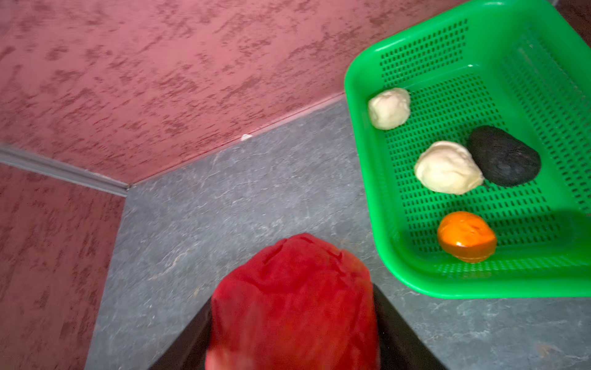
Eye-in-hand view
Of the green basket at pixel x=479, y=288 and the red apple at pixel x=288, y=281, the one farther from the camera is the green basket.
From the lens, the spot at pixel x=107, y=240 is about 73 cm away.
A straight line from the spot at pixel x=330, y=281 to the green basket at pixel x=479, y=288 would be 23 cm long.
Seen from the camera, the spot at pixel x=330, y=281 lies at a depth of 8 cm.
